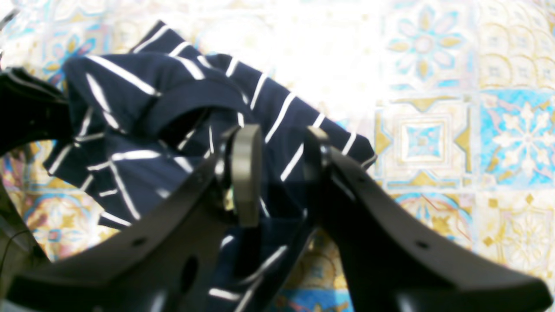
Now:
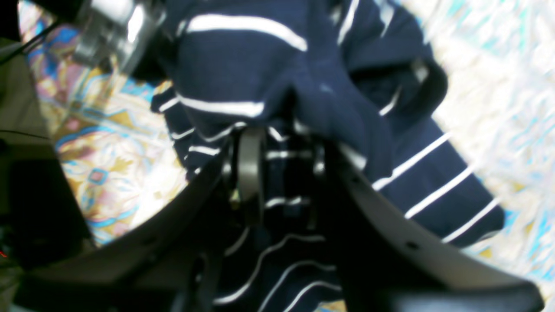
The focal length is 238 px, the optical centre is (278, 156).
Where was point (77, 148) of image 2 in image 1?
[36, 218]
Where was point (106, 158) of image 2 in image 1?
[56, 218]
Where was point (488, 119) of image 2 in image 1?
[359, 60]
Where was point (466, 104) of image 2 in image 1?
[331, 56]
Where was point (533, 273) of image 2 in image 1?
[481, 190]
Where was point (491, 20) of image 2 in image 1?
out of view
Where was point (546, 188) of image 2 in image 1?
[453, 99]
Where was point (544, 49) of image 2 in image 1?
out of view
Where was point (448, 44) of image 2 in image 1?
[293, 14]
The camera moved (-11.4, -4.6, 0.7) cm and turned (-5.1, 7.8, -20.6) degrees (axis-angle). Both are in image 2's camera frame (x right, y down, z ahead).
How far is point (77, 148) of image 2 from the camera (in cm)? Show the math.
Match in image 1: (36, 218)
Lens distortion: small
Corrected for the turn = (36, 218) rotated by (5.1, -7.8, 20.6) degrees = (-44, 95)
Parallax in x = -44 - 77 = -121 px
Pixels from centre = -44 - 278 = -322 px
Depth = (focal length × move right - pixels from centre × move ahead) / parallax = (238 × (-11.4) - (-322) × 0.7) / (-121) = (-2713.2 - (-225.4)) / (-121) = -2487.8 / (-121) = 20.6 cm
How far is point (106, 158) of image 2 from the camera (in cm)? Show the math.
Match in image 1: (56, 218)
Lens distortion: small
Corrected for the turn = (56, 218) rotated by (5.1, -7.8, 20.6) degrees = (-18, 104)
Parallax in x = -18 - 106 = -124 px
Pixels from centre = -18 - 278 = -296 px
Depth = (focal length × move right - pixels from centre × move ahead) / parallax = (238 × (-11.4) - (-296) × 0.7) / (-124) = (-2713.2 - (-207.2)) / (-124) = -2506 / (-124) = 20.2 cm
